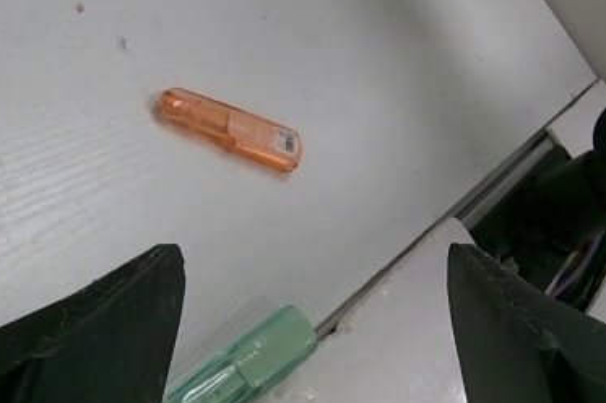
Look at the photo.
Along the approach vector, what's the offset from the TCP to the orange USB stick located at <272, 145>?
16cm
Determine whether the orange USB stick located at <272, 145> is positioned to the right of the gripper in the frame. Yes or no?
No
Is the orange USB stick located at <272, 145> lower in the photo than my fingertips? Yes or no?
No
